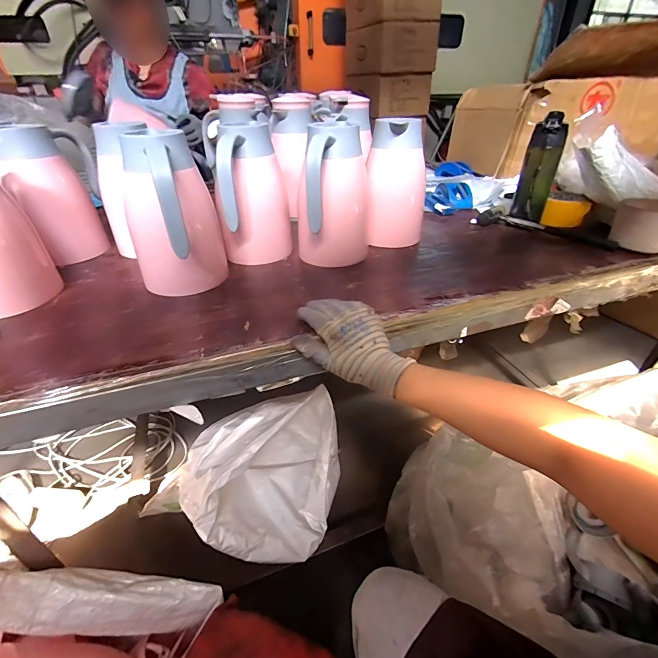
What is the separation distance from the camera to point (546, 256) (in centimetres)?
71.0

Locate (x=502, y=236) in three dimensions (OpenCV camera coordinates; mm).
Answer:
(397, -212, 810)

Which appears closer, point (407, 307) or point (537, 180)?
point (407, 307)

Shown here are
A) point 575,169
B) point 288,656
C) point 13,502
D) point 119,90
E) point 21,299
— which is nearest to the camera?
point 288,656

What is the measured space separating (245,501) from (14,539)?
0.440 metres

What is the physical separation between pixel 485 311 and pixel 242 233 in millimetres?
438

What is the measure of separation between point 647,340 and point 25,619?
2.244 metres

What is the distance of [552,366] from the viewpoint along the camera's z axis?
1564 mm

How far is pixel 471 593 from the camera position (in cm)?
61.1

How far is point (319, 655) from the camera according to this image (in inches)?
17.81

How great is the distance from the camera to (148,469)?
110.6cm

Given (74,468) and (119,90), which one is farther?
(119,90)

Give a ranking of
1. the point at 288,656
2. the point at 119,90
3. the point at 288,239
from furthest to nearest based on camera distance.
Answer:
the point at 119,90 → the point at 288,239 → the point at 288,656

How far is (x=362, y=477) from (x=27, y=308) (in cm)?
92.0

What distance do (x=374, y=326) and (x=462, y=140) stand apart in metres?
1.093

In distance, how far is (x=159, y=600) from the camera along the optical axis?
48.7 centimetres

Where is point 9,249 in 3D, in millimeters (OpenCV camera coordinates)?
(-476, -118, 526)

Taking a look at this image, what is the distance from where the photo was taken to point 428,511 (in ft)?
2.258

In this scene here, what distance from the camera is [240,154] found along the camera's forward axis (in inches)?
22.80

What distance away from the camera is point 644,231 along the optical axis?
0.731 m

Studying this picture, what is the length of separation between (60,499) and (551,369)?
187.0cm

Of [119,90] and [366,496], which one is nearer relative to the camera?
[366,496]

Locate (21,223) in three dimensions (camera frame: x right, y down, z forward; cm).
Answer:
(-46.3, -15.9, 53.2)
